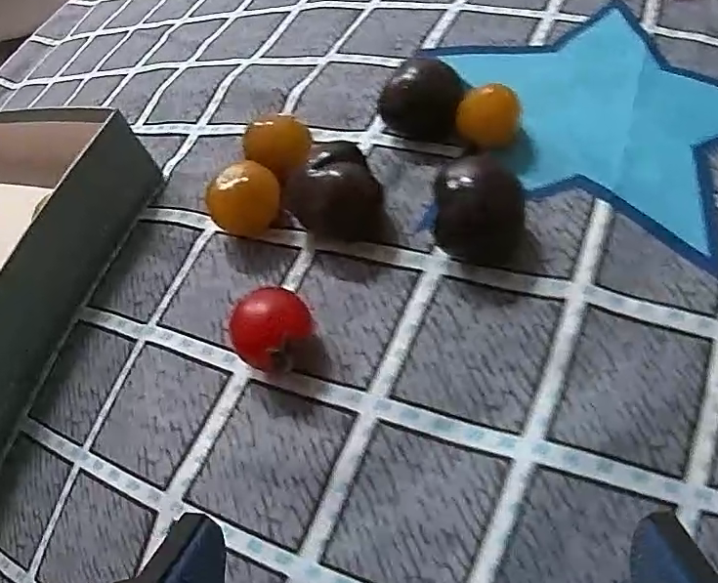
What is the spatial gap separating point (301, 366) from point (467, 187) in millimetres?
62

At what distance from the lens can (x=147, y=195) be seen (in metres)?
0.212

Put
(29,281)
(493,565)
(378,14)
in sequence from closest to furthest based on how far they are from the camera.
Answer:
(493,565), (29,281), (378,14)

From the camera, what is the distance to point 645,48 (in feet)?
0.617

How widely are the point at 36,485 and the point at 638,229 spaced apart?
0.625 feet

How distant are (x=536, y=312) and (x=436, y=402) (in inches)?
1.33

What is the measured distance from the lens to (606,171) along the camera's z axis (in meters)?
0.161

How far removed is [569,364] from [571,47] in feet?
0.417

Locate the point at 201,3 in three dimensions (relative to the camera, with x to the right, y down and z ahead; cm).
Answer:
(-9.1, -16.3, 30.3)

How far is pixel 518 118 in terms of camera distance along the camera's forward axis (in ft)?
0.559

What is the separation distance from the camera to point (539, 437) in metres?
0.126

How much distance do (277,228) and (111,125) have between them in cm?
7.2

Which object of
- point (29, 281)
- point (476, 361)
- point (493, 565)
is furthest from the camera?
point (29, 281)

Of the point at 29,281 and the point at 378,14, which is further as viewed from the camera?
the point at 378,14

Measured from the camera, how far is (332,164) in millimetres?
162

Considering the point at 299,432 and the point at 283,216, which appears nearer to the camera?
the point at 299,432

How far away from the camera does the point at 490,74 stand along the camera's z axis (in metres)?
0.197

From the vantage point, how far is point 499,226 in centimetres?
14.5

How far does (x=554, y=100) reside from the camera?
18.3 centimetres

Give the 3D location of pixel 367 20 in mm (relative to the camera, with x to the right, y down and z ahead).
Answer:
(1, -116, 238)

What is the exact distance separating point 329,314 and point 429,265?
0.030 metres

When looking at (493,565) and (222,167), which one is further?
(222,167)

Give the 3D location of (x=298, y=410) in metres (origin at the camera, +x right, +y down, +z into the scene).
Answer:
(-0.015, 0.029, 0.148)
